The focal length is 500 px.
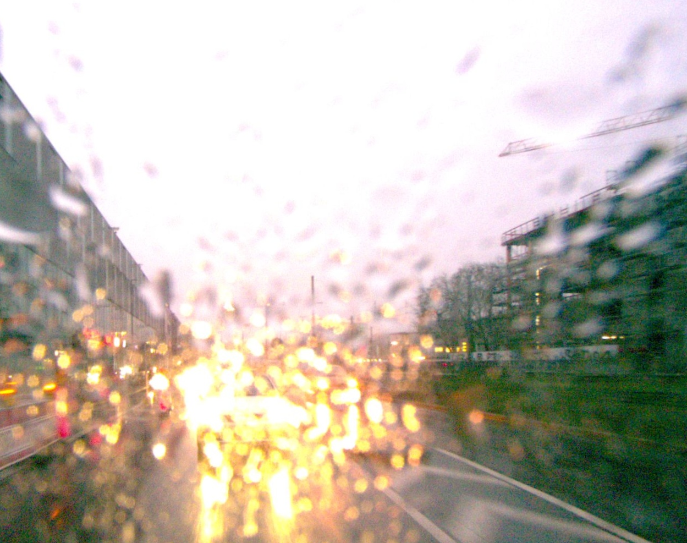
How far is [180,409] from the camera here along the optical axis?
15.5 m

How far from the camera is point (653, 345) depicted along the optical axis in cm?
6005

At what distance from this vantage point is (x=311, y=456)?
8448mm

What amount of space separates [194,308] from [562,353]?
50946 mm

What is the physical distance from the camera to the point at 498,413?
14.5 metres

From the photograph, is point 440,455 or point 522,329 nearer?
point 440,455

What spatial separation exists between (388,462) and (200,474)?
10.7ft

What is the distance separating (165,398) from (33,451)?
8.38m

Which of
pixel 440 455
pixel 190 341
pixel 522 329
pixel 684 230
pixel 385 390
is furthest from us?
pixel 522 329

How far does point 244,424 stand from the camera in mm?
8346

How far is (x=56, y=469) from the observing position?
821 centimetres

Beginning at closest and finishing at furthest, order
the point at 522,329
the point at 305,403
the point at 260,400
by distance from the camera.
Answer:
the point at 260,400 → the point at 305,403 → the point at 522,329

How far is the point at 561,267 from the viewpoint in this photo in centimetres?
7441

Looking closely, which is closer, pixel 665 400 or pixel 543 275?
pixel 665 400

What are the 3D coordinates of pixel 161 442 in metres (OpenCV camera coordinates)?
(-6.06, 5.57, 15.17)

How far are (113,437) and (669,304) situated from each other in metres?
56.7

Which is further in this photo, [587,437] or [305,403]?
[305,403]

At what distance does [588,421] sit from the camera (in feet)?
41.6

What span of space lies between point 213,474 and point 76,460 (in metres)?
2.90

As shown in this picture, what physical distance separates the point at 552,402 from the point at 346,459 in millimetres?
13043

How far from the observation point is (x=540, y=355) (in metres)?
63.9

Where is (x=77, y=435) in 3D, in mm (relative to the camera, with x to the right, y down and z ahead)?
(-5251, 3164, 8665)

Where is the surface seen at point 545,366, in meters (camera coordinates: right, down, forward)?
(18.73, 9.62, 53.37)
